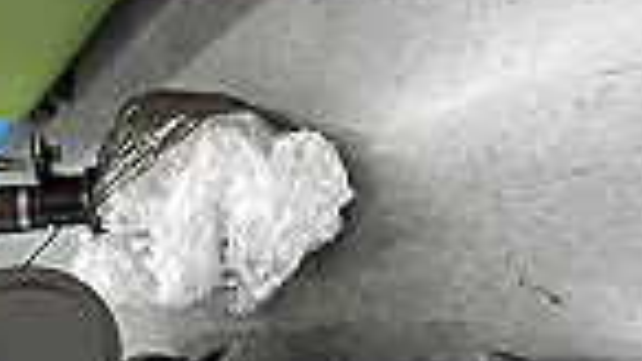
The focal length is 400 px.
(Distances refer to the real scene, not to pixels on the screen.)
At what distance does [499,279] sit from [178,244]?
0.304 m

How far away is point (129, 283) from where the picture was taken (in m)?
0.421

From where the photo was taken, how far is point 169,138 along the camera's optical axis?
15.60 inches

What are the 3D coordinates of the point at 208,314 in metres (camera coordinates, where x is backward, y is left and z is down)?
(-0.634, 0.180, 0.216)

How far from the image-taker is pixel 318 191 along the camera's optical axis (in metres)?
0.392

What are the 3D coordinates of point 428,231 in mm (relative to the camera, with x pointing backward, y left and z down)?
(-415, -111, 52)

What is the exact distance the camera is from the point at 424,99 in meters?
0.419

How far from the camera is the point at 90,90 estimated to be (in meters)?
0.912

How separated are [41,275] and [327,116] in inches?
13.13

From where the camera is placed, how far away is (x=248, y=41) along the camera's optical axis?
1.905 ft

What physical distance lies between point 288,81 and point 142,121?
0.199 meters

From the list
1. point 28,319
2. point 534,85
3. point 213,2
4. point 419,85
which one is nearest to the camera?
point 28,319

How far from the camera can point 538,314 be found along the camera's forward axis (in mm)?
356

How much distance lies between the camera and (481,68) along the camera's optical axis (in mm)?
386

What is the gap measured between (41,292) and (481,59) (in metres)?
0.419

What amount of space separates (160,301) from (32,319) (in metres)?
0.140

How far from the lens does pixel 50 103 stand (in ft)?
3.376

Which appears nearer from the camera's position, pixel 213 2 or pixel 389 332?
pixel 389 332

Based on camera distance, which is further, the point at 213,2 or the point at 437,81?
the point at 213,2

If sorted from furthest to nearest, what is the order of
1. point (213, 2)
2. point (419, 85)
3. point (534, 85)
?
point (213, 2) → point (419, 85) → point (534, 85)

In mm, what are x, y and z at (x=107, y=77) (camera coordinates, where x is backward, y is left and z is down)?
(-857, 471, -229)

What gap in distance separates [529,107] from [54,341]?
42.4 centimetres
